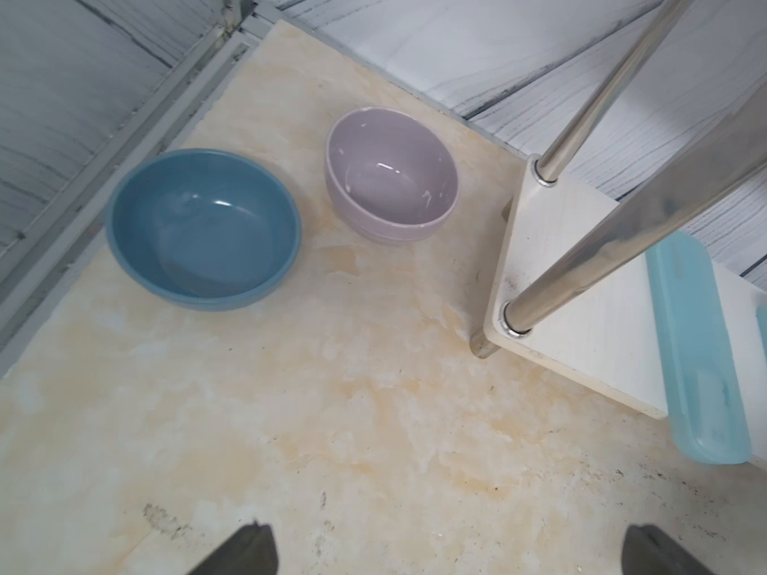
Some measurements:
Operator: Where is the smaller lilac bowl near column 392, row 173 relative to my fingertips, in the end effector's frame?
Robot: left 0.042 meters / up 0.044 meters / forward 0.312 meters
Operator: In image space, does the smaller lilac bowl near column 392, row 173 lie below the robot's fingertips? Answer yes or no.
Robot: no
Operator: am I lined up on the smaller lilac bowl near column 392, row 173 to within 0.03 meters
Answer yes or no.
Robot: no
